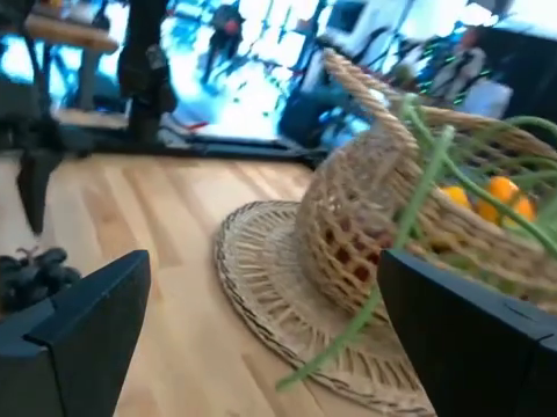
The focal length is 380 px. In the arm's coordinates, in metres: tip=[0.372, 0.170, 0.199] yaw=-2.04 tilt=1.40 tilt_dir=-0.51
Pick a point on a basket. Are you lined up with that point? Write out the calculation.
Basket: at (414, 232)
Spot straight below the gripper: below the picture
Offset right in the picture ≈ 0.157 m
Offset up in the picture ≈ 0.181 m
Picture right, in the arm's axes = (cos(yaw), sin(yaw)) = (cos(-2.04), sin(-2.04)) = (-0.452, -0.892)
Picture up, in the arm's axes = (-sin(yaw), cos(yaw)) = (0.892, -0.452)
Move = offset right · picture right + offset up · picture up = 0.157 · (-0.452, -0.892) + 0.181 · (0.892, -0.452) = (0.090, -0.222) m
New position = tip + move = (0.372, 0.170) + (0.090, -0.222) = (0.462, -0.052) m
Distance to move = √(0.090² + (-0.222)²) = 0.240 m
Lined up (within 0.02 m)? 0.240 ≥ 0.02, so no
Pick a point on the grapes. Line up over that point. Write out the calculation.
Grapes: at (31, 275)
Spot straight below the gripper: below the picture
Offset right in the picture ≈ -0.140 m
Offset up in the picture ≈ 0.149 m
Picture right, in the arm's axes = (cos(yaw), sin(yaw)) = (cos(-2.04), sin(-2.04)) = (-0.452, -0.892)
Picture up, in the arm's axes = (-sin(yaw), cos(yaw)) = (0.892, -0.452)
Move = offset right · picture right + offset up · picture up = -0.140 · (-0.452, -0.892) + 0.149 · (0.892, -0.452) = (0.196, 0.058) m
New position = tip + move = (0.372, 0.170) + (0.196, 0.058) = (0.568, 0.228) m
Distance to move = √(0.196² + 0.058²) = 0.204 m
Already lined up (within 0.02 m)? 0.204 ≥ 0.02, so no
